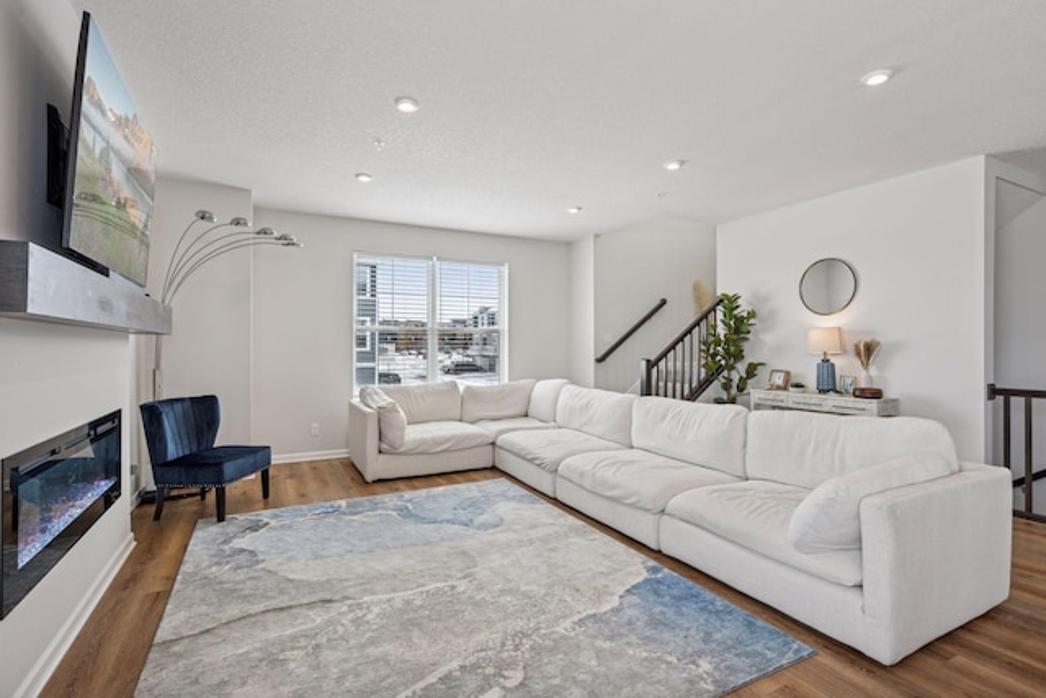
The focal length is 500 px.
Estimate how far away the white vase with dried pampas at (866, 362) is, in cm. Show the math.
Edge pixels: (868, 338), (860, 386)
True size ≈ 40.6 cm
Size in pixels = √((868 - 860)² + (386 - 338)²) = 49 px
Distance = focal length × true size / size in pixels = 500 × 40.6 / 49 = 414.3 cm
